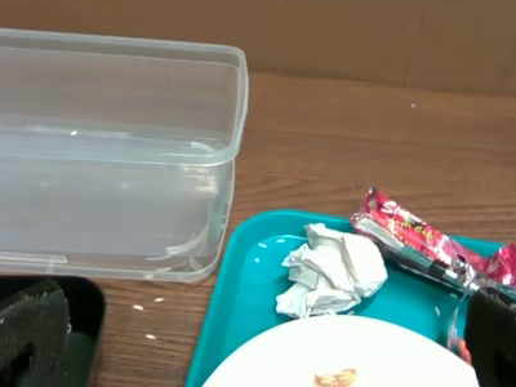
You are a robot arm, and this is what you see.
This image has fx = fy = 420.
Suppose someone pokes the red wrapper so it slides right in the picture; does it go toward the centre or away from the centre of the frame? away from the centre
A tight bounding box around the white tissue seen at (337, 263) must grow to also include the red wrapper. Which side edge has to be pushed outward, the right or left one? right
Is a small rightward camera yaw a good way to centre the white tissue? yes
